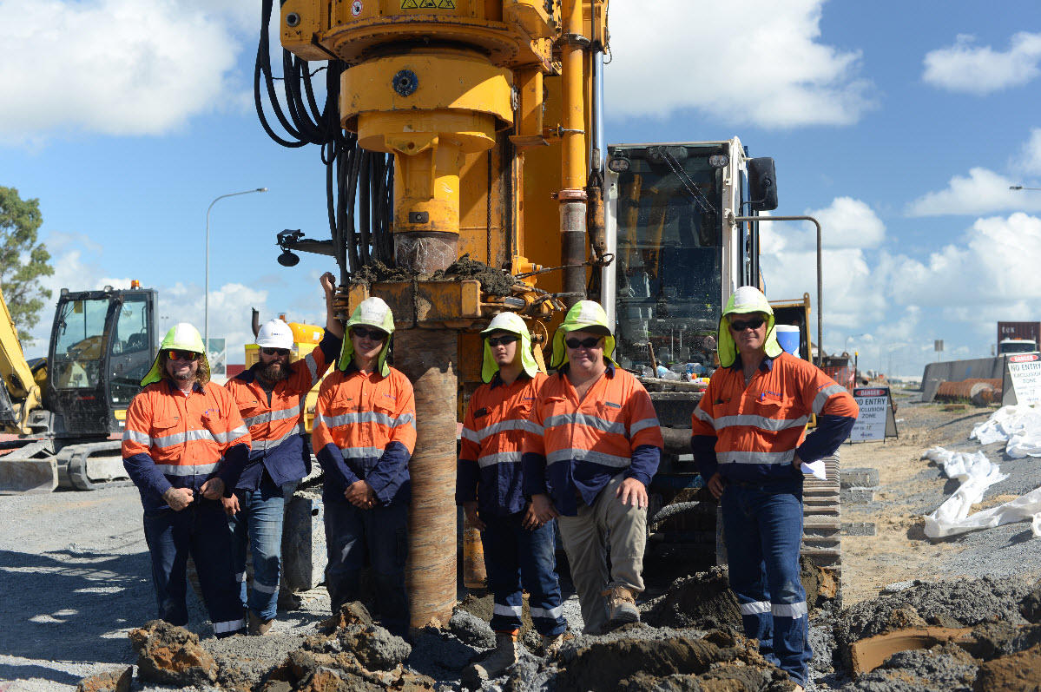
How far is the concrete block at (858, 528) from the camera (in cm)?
1105.5
